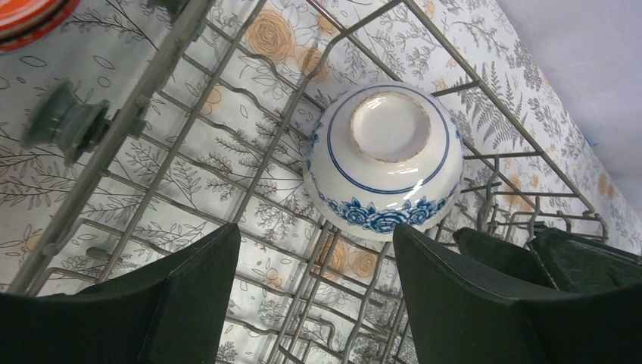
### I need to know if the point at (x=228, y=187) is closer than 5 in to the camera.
Nope.

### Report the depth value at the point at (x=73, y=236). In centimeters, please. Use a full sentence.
The estimated depth of the point at (x=73, y=236) from the camera is 18.3 cm.

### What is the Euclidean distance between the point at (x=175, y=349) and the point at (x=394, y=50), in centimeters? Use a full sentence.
The estimated distance from the point at (x=394, y=50) to the point at (x=175, y=349) is 30.1 cm.

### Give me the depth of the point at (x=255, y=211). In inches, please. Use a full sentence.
In this image, the depth of the point at (x=255, y=211) is roughly 9.4 in.

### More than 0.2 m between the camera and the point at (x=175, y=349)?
Nope.

